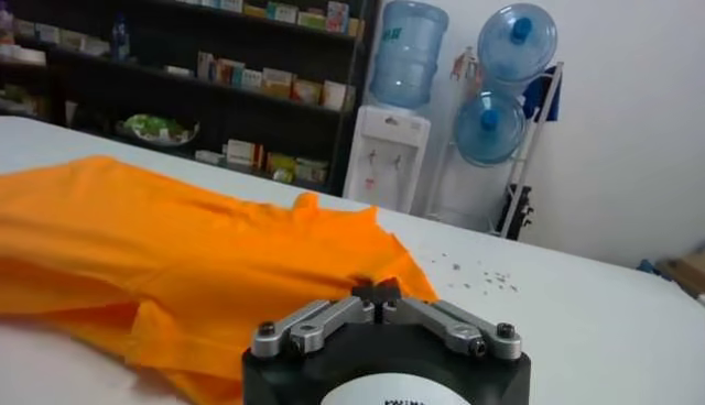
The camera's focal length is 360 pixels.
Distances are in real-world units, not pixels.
**How far is the spot at (344, 33) to the spot at (245, 156)?**
0.78 m

**What distance separates the spot at (34, 376) from the camera?**
0.21 m

**i need the depth for the spot at (443, 83)**
1.59 m

**I want to know how far the spot at (344, 33) is from the camera.**
1.53 m

